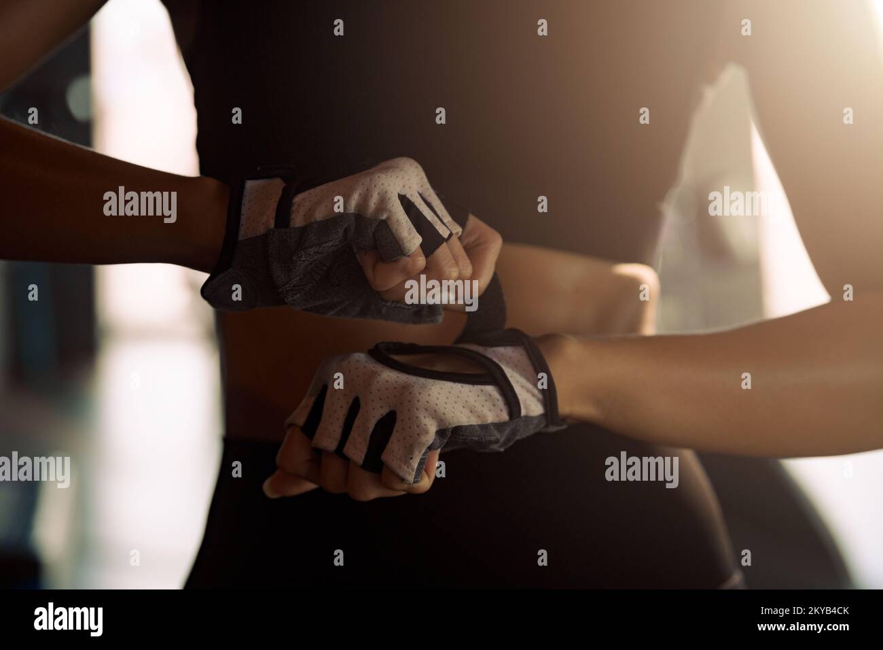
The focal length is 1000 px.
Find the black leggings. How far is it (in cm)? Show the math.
Location: (473, 523)
Opposite edges: (208, 532), (721, 518)
Apparent span = √((721 - 208)² + (532 - 518)²) = 513 px
Physical span ≈ 33.8 cm
Distance from the camera = focal length · physical span / apparent span = 1000 · 33.8 / 513 = 65.9 cm
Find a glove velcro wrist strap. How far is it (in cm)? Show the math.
Location: (535, 361)
Opposite edges: (500, 330), (565, 425)
Apparent span = √((565 - 500)² + (425 - 330)²) = 115 px
Physical span ≈ 6.6 cm
Distance from the camera = focal length · physical span / apparent span = 1000 · 6.6 / 115 = 57.4 cm
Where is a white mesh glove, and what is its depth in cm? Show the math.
Location: (429, 403)
Opposite edges: (286, 422), (553, 385)
Apparent span = √((553 - 286)² + (422 - 385)²) = 270 px
Physical span ≈ 14.6 cm
Distance from the camera = focal length · physical span / apparent span = 1000 · 14.6 / 270 = 54.1 cm
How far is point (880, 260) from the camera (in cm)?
66.9
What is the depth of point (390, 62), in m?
0.654
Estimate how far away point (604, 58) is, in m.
0.663
